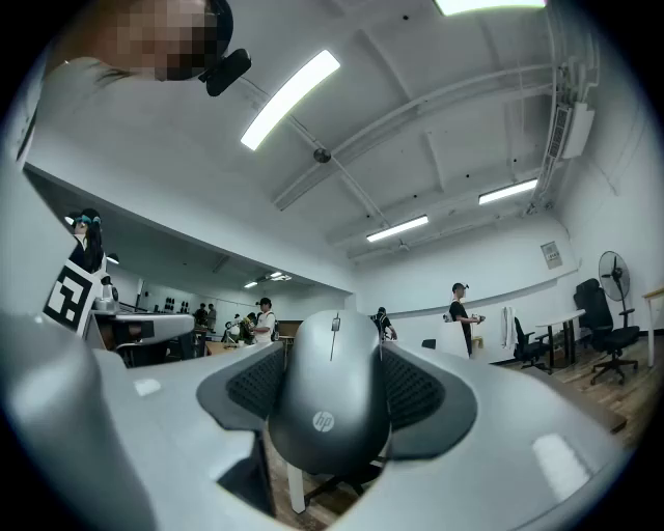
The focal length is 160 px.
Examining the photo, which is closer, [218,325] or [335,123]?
[335,123]

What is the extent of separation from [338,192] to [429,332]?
12.695 ft

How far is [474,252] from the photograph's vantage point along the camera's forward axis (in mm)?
2985

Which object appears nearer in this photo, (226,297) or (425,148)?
(425,148)

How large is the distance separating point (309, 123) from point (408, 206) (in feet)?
7.873

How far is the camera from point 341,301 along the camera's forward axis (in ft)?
16.726

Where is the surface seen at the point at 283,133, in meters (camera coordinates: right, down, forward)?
(-0.724, -1.958, 1.870)

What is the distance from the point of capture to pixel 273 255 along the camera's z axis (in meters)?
2.803

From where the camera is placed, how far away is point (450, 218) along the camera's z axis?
3172 millimetres

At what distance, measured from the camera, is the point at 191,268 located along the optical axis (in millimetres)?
4832

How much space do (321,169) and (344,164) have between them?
0.456 m

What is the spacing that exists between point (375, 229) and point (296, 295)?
4.242 m

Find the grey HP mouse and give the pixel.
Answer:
(334,406)

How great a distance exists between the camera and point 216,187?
2.121 m

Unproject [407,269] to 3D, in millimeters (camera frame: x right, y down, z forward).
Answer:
(2027, 114, 4021)

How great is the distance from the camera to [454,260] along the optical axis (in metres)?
3.265

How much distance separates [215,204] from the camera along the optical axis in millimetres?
2085

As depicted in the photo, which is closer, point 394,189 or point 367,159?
point 367,159
